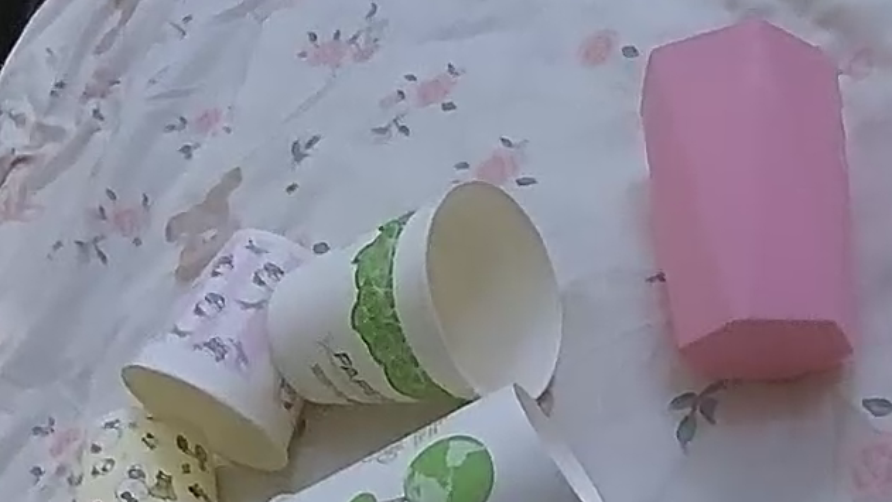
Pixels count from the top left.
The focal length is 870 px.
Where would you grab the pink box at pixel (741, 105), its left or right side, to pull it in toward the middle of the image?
left
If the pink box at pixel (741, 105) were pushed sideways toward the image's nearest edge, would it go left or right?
right
